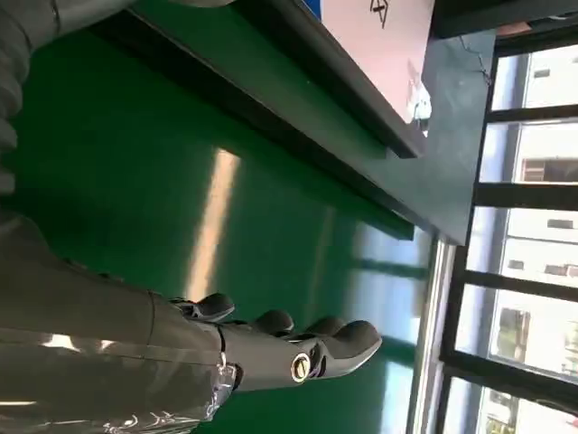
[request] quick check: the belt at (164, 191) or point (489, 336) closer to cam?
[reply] The belt at (164, 191).
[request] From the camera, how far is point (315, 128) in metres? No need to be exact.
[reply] 0.4 metres.
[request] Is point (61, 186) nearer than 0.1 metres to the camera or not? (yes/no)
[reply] No.
